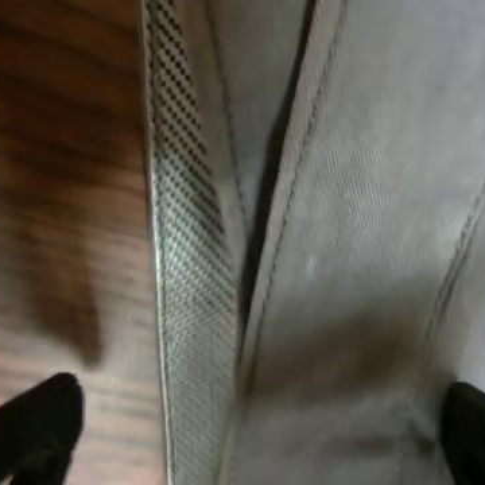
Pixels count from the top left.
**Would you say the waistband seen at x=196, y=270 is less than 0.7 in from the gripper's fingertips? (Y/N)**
N.

